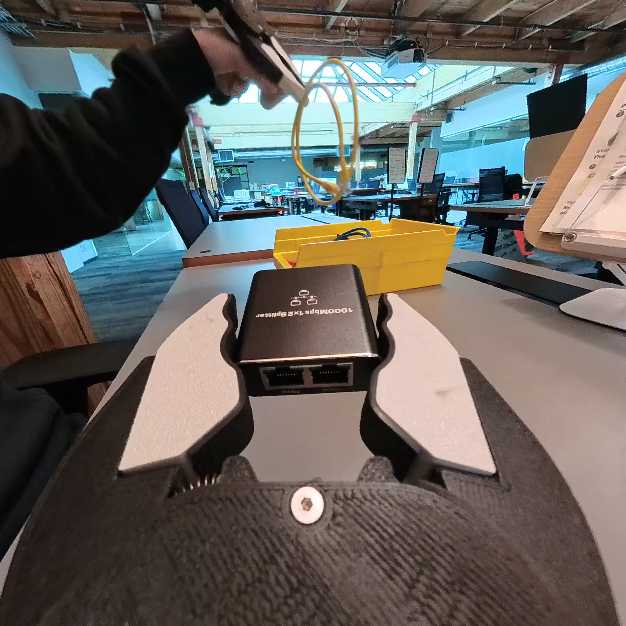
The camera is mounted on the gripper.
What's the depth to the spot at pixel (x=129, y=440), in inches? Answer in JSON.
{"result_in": 2.5}
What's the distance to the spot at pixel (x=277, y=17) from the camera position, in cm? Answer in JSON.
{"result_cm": 409.3}
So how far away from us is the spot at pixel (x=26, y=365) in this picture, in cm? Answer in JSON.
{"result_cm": 37.9}
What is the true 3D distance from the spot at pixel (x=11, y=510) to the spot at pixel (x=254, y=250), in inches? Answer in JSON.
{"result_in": 26.8}
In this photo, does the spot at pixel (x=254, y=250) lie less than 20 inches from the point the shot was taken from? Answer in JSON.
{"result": false}
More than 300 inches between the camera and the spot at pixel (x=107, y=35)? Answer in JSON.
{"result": false}
